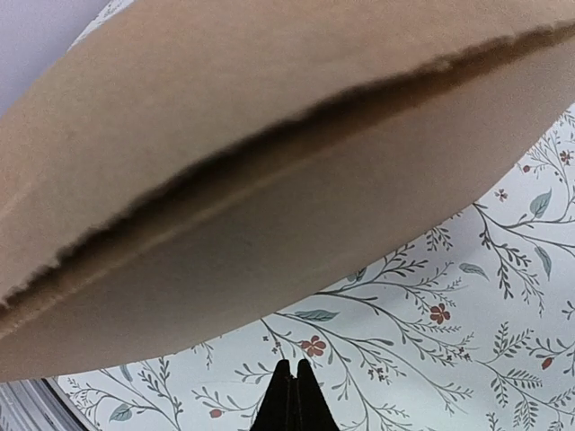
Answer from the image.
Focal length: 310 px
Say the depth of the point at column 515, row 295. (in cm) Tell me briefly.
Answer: It's roughly 17.2 cm from the lens.
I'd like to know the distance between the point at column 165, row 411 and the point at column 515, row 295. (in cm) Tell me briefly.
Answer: Just about 27.9 cm.
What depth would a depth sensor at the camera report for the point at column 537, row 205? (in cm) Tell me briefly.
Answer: 18.5 cm, roughly.
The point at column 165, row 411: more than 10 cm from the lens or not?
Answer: Yes.
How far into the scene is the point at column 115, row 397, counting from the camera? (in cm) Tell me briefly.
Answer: 20.6 cm or so.
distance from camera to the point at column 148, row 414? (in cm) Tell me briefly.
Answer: Roughly 19.7 cm from the viewpoint.
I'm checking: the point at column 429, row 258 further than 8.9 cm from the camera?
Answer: Yes.
